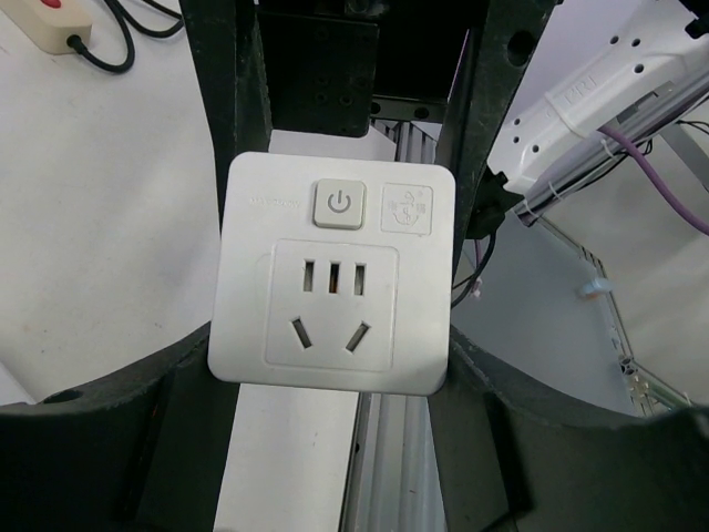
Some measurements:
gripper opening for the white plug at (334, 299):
2.2 inches
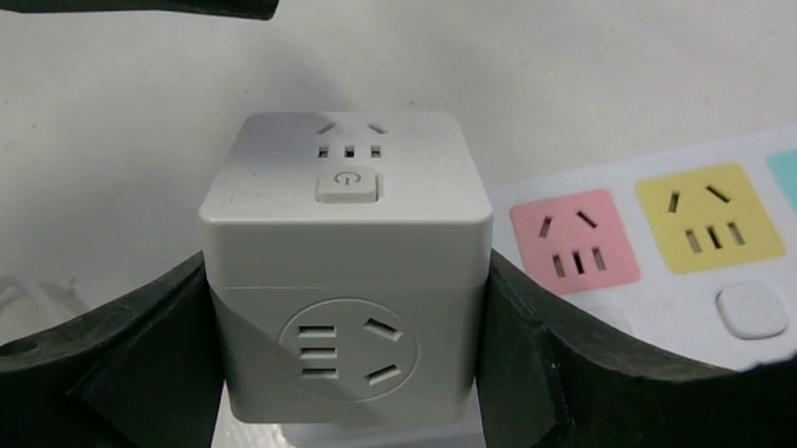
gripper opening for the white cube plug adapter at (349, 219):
2.2 inches
